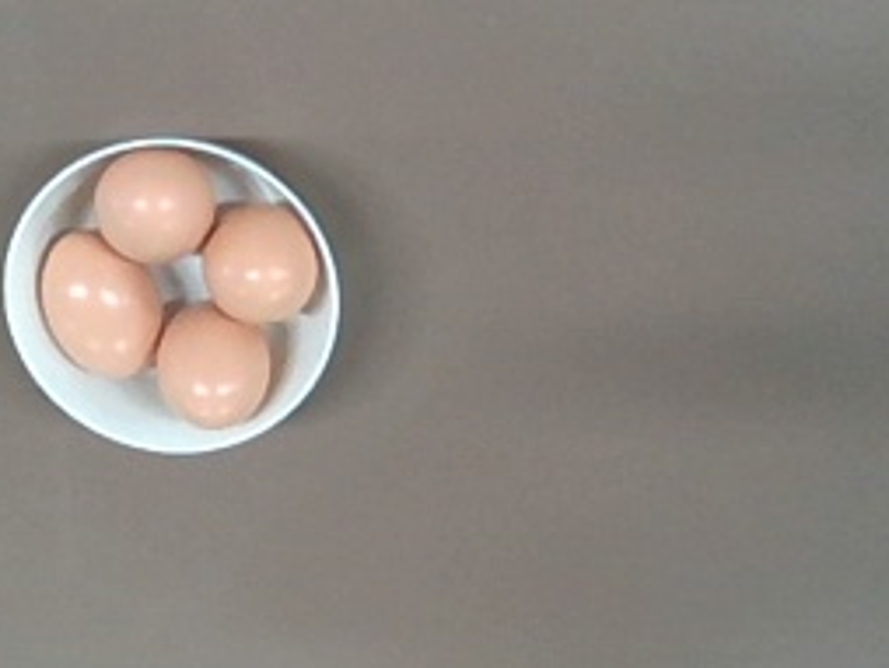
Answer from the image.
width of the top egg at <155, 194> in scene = 39 mm
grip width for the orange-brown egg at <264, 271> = 39 mm
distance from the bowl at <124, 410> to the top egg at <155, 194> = 91 mm
